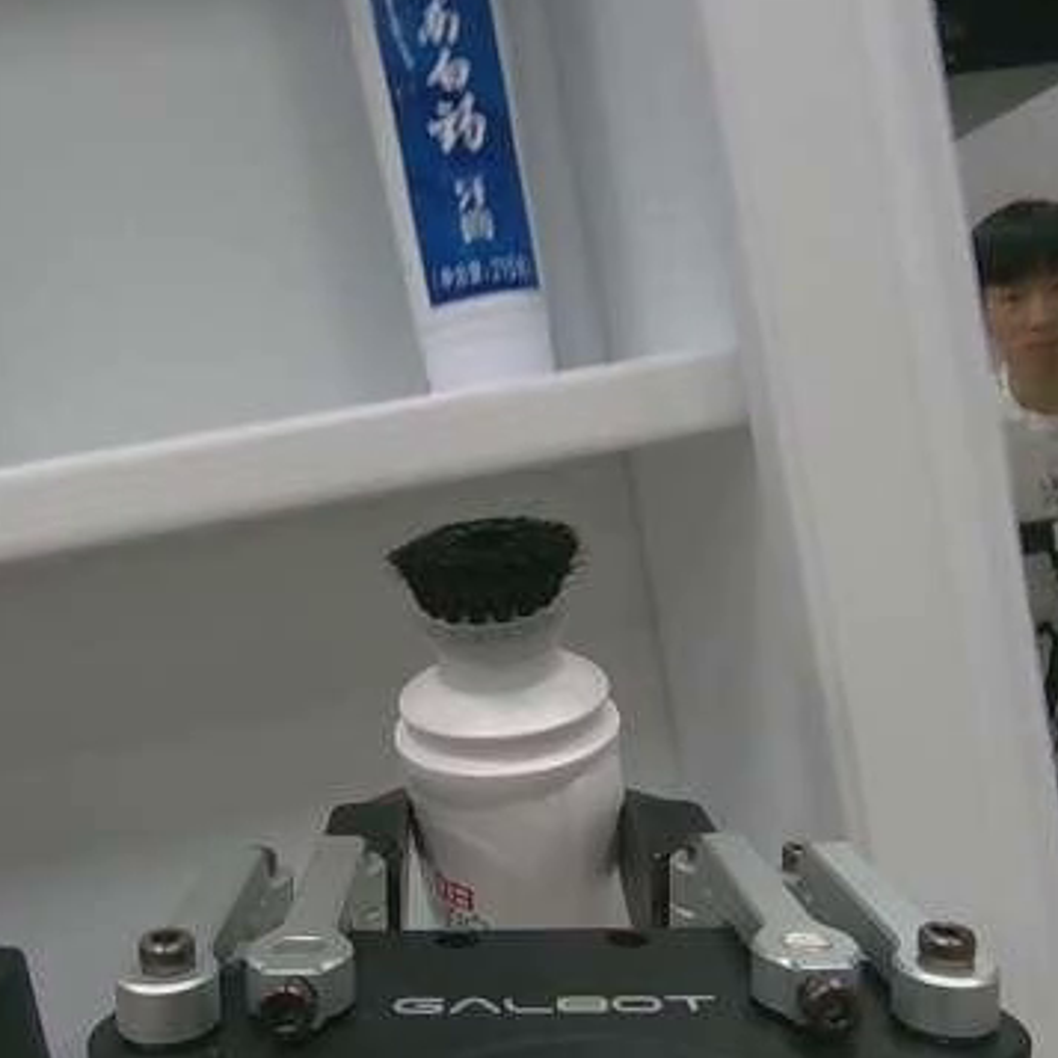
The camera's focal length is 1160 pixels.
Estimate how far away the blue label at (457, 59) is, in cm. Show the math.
Physical size: about 2.6 cm
Edges: (387, 71), (495, 53)
Apparent size = sqrt((495 - 387)^2 + (71 - 53)^2) = 109 px
Depth = focal length * physical size / apparent size = 1160 * 2.6 / 109 = 27.7 cm
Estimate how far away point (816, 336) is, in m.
0.225
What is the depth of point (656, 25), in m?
0.245
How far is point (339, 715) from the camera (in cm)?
32.5
